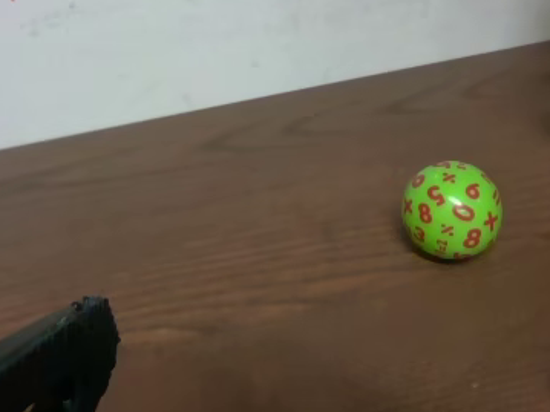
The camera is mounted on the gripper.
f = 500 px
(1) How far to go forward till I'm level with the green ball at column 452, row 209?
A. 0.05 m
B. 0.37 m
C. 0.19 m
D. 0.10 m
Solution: C
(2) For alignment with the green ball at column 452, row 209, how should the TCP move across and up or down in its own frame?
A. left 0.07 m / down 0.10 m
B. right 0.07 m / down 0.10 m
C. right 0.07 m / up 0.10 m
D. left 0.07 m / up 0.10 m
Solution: B
